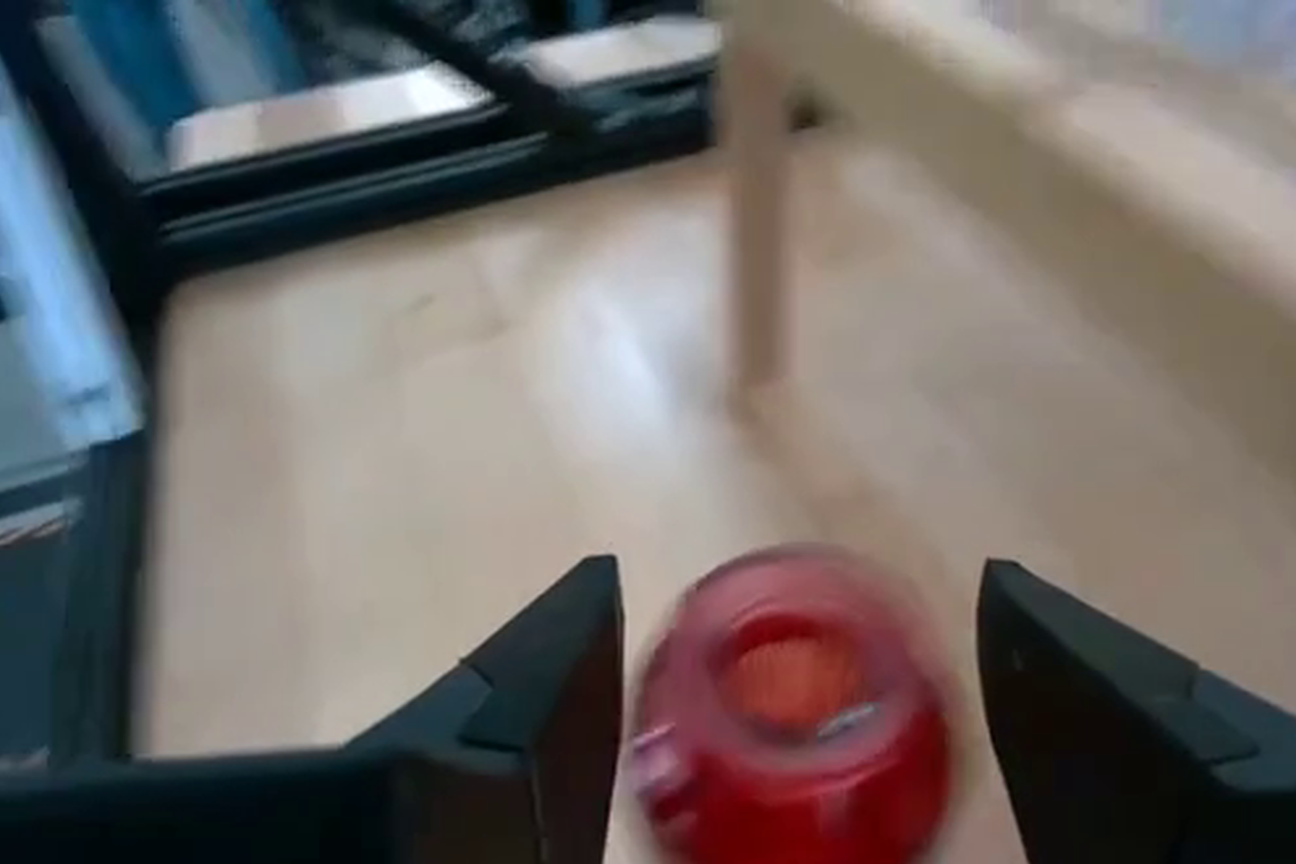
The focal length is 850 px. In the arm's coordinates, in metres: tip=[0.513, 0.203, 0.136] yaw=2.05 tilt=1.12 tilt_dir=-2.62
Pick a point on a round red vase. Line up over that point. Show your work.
Round red vase: at (734, 747)
Spot straight below the gripper: (816, 632)
Gap right in the image ≈ -0.011 m
Gap up in the image ≈ -0.016 m
Image right, in the arm's axes = (cos(yaw), sin(yaw)) = (cos(2.05), sin(2.05)) = (-0.461, 0.887)
Image up, in the arm's axes = (-sin(yaw), cos(yaw)) = (-0.887, -0.461)
Move = gap right × image right + gap up × image up = -0.011 × (-0.461, 0.887) + (-0.016) × (-0.887, -0.461) = (0.019, -0.002) m
Goal = tip + move = (0.513, 0.203) + (0.019, -0.002) = (0.532, 0.201) m
Length of the move = √(0.019² + (-0.002)²) = 0.019 m
Lined up already (within 0.02 m)? 0.019 < 0.02, so yes
